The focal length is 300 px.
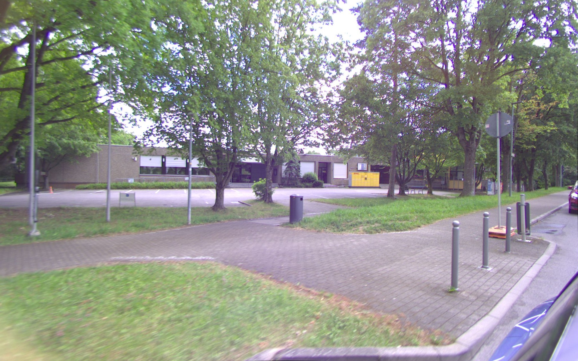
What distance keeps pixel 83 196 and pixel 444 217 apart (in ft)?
76.3

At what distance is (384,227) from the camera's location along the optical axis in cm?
853

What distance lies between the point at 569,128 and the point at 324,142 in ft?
70.3

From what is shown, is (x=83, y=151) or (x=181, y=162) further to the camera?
(x=181, y=162)

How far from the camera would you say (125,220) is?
37.1 ft

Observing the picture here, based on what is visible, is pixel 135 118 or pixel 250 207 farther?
pixel 135 118

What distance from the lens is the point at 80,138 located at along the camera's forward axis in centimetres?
2922

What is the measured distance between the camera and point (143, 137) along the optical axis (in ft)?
42.6

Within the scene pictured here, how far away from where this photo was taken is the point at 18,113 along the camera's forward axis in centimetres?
1038

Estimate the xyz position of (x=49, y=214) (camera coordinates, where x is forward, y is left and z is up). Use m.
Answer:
(11.84, 9.34, -1.41)

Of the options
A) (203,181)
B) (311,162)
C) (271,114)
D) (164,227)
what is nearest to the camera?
(164,227)

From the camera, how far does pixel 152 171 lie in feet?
126

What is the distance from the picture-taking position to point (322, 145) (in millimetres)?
18136

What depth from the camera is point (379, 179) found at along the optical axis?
1606 inches

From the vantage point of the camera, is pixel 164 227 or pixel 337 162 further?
pixel 337 162

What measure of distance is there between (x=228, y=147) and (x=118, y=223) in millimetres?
5703

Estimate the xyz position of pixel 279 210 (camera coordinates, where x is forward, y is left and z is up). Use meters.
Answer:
(15.74, 0.28, -1.68)

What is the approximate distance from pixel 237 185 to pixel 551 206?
93.6 ft

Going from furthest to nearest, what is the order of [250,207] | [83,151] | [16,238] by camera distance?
[83,151] → [250,207] → [16,238]

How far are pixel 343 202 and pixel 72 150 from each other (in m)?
24.6

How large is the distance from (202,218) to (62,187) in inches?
1045

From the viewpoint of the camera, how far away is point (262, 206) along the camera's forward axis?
17071 mm

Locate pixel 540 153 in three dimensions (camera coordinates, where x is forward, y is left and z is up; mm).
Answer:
(28134, -24067, 2100)
